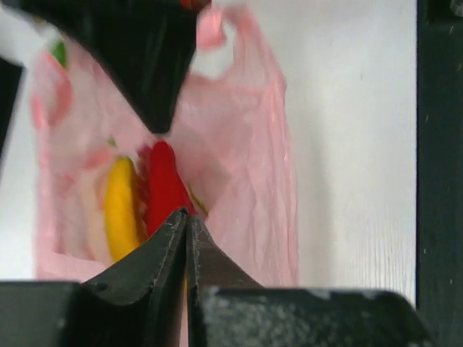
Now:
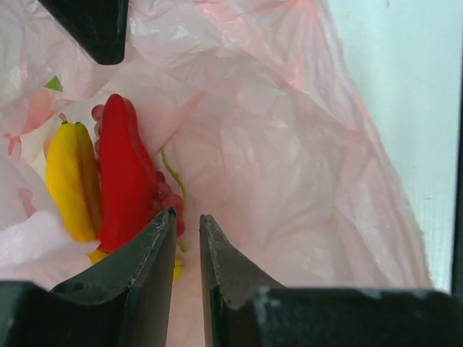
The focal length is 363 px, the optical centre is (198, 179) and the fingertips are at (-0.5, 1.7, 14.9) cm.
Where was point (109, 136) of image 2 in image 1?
[155, 172]
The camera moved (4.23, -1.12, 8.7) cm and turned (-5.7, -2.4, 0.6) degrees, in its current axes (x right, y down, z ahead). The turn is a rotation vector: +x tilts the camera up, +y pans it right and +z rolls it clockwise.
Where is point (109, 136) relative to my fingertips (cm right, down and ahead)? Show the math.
In image 1: (155, 172)
Lens distortion: small
Without the rotation = (155, 172) rotated by (5.7, 2.4, -0.6) degrees = (170, 136)
Disparity in x = 170 − 109 = 61 px
Pixels from centre = 170 − 198 = -28 px
Depth = (focal length × move right − pixels from centre × move ahead) / disparity = (363 × 4.23 − (-28) × 8.7) / 61 = (1535.49 − (-243.6)) / 61 = 1779.09 / 61 = 29.2 cm
Right of the camera = (x − centre x) × depth / focal length = (109 − 198) × 29.2 / 363 = -7.2 cm
Down from the camera = (y − centre y) × depth / focal length = (136 − 179) × 29.2 / 363 = -3.5 cm
Offset = (right, down, depth) − fingertips = (-7.2, -3.5, 29.2) − (-0.5, 1.7, 14.9) = (-6.7, -5.2, 14.3) cm
Between the fingers? no
